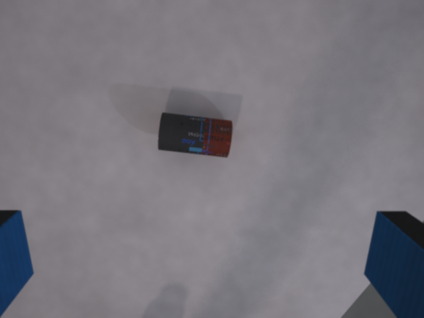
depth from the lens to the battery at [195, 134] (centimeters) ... 25
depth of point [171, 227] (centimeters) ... 32
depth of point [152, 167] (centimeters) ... 30
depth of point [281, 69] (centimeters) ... 27
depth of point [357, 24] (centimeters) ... 26
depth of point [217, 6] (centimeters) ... 25
